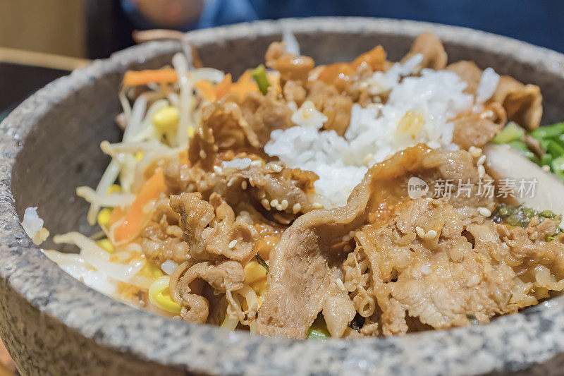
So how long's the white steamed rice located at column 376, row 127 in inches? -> 3.3 inches.
